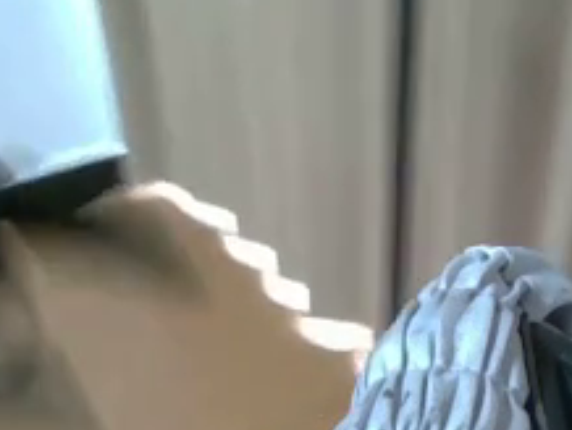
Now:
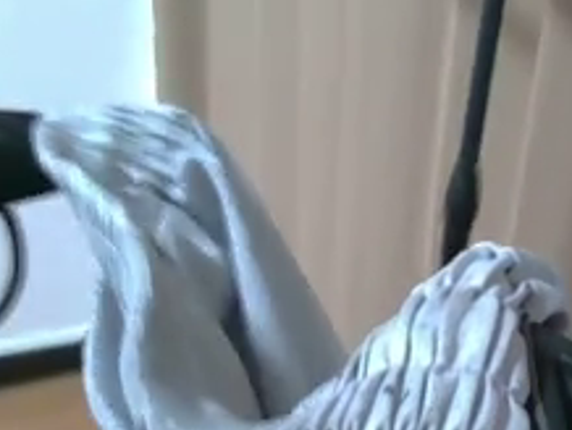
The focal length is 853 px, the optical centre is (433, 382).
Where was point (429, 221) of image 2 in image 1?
out of view
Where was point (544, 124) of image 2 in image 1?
out of view
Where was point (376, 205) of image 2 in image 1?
out of view
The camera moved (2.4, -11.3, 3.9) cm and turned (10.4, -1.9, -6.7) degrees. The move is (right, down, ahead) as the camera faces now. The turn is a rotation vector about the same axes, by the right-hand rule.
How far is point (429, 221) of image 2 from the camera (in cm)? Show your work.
Match in image 1: out of view, so can't triangulate
Depth ≈ 112.1 cm
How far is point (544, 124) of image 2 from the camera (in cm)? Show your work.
Match in image 1: out of view, so can't triangulate
Depth ≈ 90.6 cm
